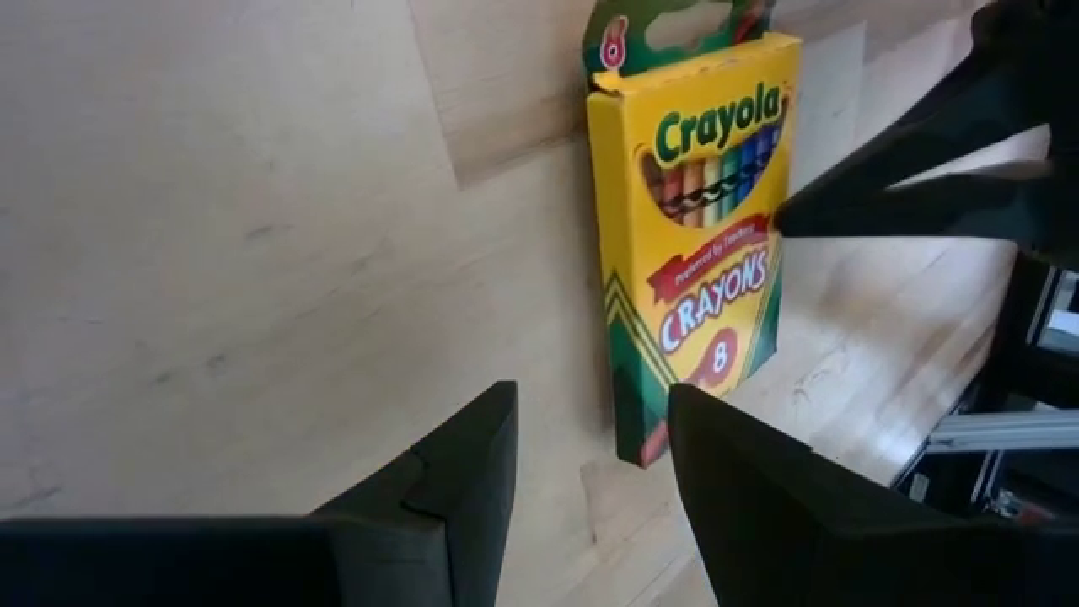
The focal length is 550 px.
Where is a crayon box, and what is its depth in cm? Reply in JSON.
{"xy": [692, 108], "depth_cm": 11.8}
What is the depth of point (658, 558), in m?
0.197
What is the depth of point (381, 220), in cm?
9.4
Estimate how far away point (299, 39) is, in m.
0.078
